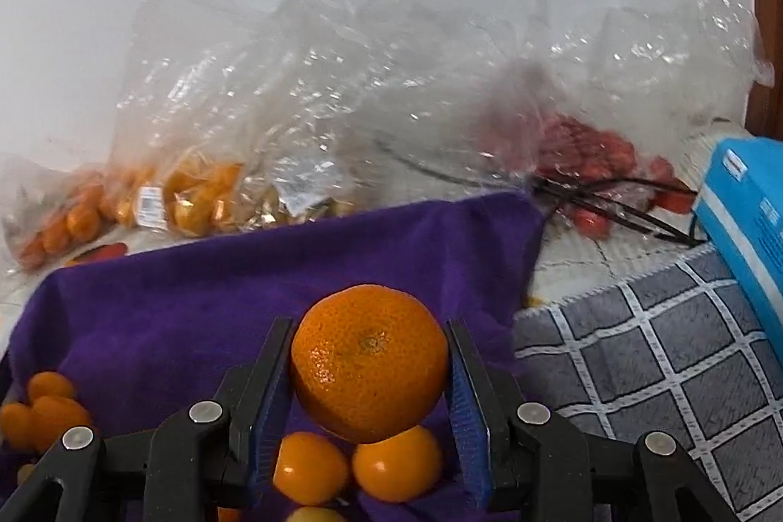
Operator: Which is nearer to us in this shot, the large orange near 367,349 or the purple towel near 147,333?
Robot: The large orange
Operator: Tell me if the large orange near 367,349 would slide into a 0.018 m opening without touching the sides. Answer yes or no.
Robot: No
